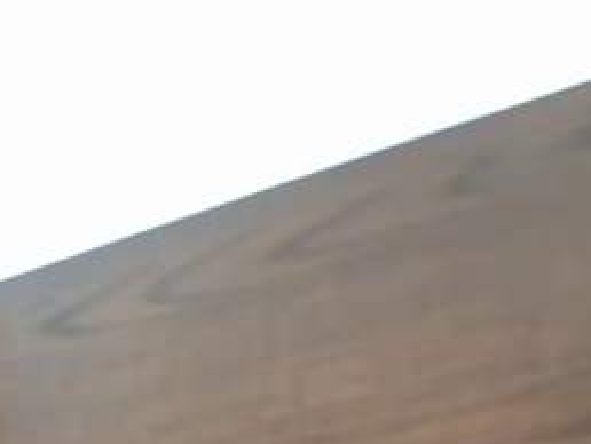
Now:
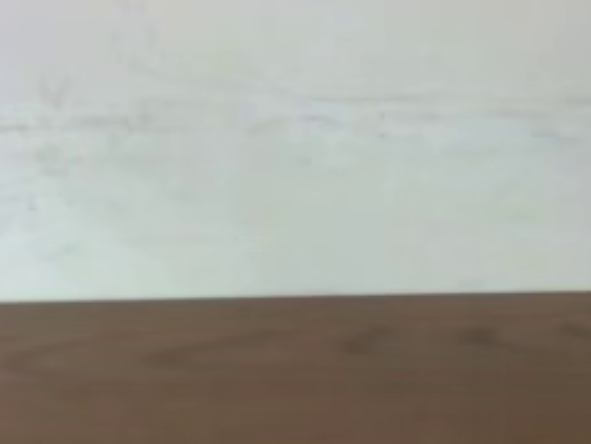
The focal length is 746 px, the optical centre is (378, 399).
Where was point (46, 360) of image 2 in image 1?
[182, 284]
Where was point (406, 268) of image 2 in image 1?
[497, 81]
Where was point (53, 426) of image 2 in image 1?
[210, 350]
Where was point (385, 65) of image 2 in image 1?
out of view
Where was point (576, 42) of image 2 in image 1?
out of view
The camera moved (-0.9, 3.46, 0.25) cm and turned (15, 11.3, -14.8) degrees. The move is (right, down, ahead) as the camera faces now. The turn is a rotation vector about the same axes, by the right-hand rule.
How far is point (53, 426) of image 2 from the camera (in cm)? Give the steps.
Match in image 1: (210, 350)
Lens distortion: small
Without the rotation = (210, 350) rotated by (-15, -11.3, 14.8) degrees = (38, 484)
Disparity in y = 484 - 426 = 58 px
Pixels from centre = 484 - 399 = 85 px
Depth = (focal length * move down - pixels from centre * move ahead) / disparity = (746 * 3.46 - 85 * 0.25) / 58 = (2581.16 - 21.25) / 58 = 2559.91 / 58 = 44.1 cm
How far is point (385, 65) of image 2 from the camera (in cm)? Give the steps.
Match in image 1: out of view, so can't triangulate
Depth by eye ~ 51.3 cm
